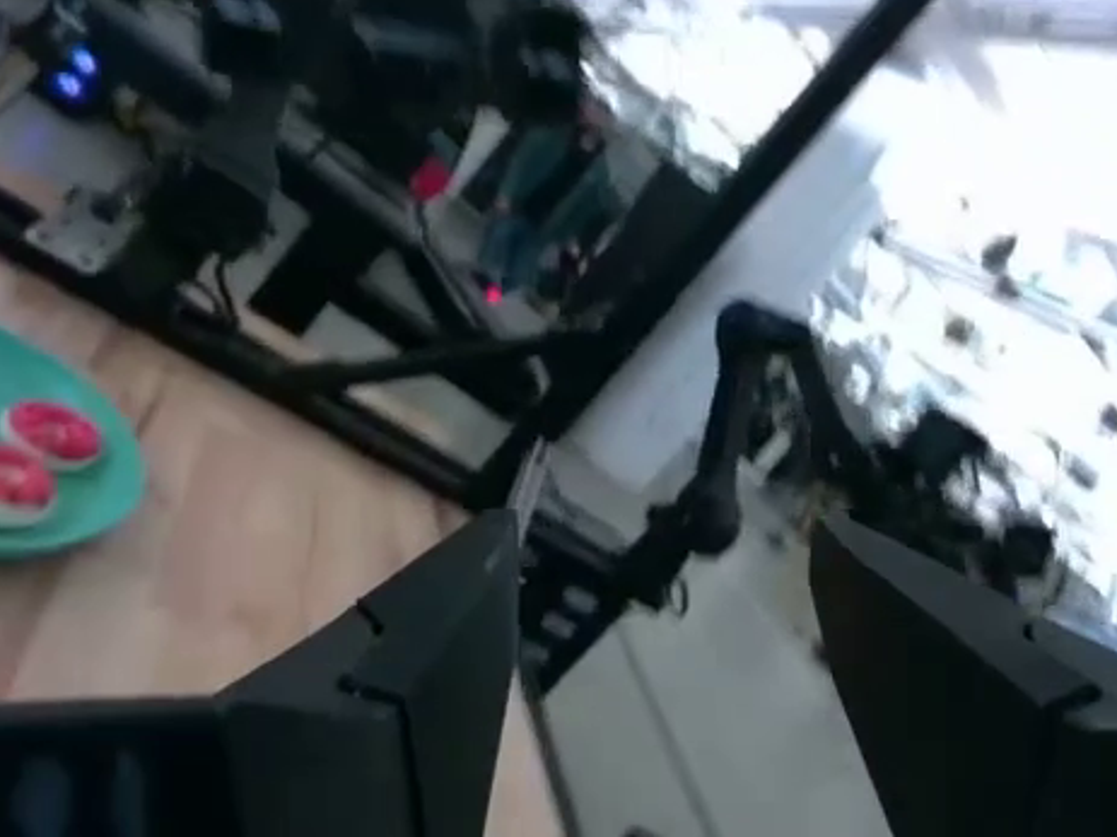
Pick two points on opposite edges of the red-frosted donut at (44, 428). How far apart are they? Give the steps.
Physical size: about 5.2 cm
Opposite edges: (12, 407), (96, 460)
Apparent size = sqrt((96 - 12)^2 + (460 - 407)^2) = 99 px
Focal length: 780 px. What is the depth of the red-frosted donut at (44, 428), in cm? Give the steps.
Depth = focal length * physical size / apparent size = 780 * 5.2 / 99 = 41.0 cm
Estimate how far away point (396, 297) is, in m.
1.028
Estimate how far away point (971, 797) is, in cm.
6.9
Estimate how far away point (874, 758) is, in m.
0.087
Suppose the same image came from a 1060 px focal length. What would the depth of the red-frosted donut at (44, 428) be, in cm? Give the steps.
Depth = focal length * physical size / apparent size = 1060 * 5.2 / 99 = 55.7 cm
